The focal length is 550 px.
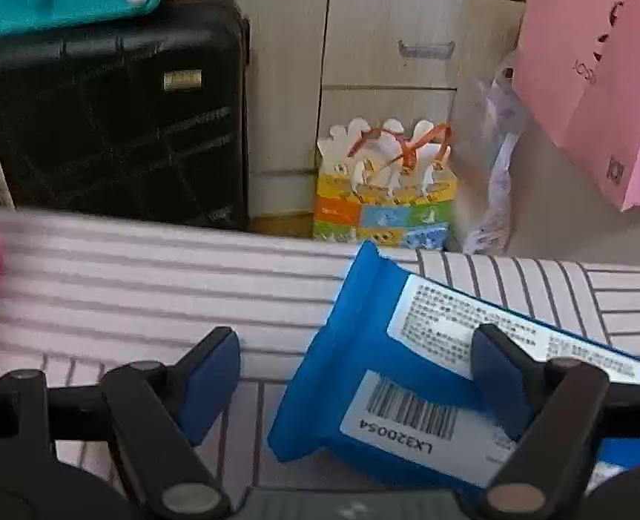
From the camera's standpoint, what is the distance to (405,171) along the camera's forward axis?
0.94 meters

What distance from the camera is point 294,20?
32.61 inches

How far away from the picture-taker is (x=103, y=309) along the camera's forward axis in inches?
7.15

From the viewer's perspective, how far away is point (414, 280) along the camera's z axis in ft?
0.59

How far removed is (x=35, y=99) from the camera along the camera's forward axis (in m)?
0.61

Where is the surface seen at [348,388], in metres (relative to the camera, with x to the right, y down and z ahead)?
(0.007, 0.035, 0.149)

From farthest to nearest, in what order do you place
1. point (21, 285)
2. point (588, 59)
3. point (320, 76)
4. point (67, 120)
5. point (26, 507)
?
point (320, 76)
point (67, 120)
point (588, 59)
point (21, 285)
point (26, 507)

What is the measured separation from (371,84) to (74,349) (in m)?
0.86

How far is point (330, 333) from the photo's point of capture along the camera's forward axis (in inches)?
6.31

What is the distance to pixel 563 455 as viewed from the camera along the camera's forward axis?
0.07 m

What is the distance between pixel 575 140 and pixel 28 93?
67.4cm

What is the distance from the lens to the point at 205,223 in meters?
0.82

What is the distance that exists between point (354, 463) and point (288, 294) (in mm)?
72

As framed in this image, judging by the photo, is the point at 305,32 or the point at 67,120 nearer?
the point at 67,120

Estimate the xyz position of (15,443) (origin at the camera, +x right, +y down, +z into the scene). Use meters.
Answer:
(-0.044, 0.027, 0.068)

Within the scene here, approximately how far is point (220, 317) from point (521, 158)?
820mm

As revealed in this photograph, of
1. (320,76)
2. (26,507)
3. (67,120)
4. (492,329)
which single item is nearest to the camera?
(26,507)

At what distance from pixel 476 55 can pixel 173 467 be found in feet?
3.23

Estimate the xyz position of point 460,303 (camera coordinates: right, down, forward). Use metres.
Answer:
(0.045, 0.014, 0.176)

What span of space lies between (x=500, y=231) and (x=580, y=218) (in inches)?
9.74

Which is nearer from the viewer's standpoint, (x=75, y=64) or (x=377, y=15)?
(x=75, y=64)

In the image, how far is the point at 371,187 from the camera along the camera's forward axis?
3.070 ft

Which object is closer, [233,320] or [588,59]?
[233,320]
